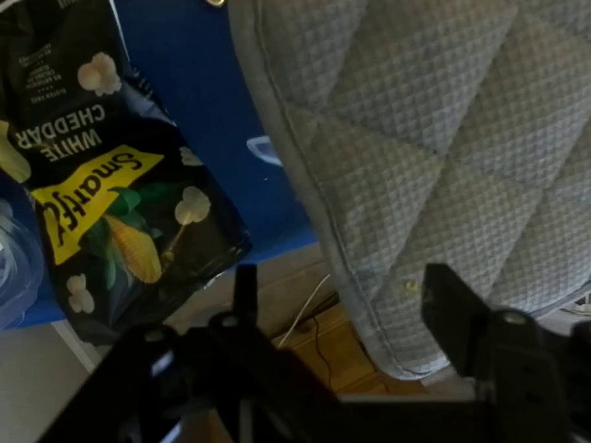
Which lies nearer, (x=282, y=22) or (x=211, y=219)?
(x=282, y=22)

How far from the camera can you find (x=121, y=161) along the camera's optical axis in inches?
9.13

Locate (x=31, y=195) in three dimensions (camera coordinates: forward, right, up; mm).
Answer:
(195, -112, 11)

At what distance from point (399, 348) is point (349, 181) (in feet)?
0.274

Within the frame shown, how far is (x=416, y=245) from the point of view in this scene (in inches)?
7.74

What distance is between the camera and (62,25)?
215 mm

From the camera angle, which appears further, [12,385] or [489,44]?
[12,385]

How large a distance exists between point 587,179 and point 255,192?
0.175 m

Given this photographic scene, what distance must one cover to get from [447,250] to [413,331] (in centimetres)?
3.9

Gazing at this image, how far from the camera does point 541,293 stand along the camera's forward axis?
0.747 feet

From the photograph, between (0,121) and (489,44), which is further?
(0,121)

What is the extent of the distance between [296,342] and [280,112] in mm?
1373

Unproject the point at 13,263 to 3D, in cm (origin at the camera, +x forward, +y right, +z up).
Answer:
(21.6, -13.3, -2.0)

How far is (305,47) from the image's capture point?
0.154 metres

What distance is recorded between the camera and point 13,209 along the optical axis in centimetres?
22.1

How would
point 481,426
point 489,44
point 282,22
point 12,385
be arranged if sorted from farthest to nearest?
point 12,385 > point 489,44 > point 282,22 > point 481,426

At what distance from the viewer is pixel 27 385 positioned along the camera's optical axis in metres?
0.937

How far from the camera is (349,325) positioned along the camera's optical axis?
145.4cm

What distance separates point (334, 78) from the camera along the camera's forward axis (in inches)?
6.35

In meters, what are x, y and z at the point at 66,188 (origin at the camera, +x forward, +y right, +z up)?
(0.209, -0.103, 0.015)

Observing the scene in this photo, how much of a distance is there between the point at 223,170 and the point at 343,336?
3.971ft

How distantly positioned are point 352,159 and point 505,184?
0.068 metres

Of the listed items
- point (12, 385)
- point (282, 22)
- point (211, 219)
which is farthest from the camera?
point (12, 385)
